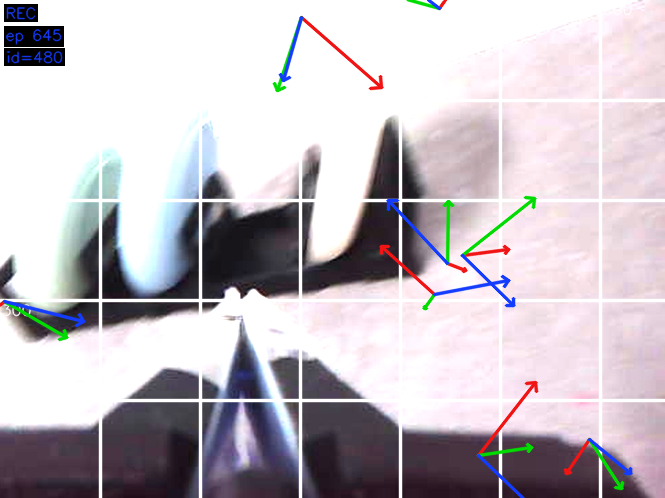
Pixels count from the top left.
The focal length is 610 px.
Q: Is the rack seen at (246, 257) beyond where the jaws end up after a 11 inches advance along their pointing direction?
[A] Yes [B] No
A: A
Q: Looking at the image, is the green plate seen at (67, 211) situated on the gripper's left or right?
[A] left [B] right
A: A
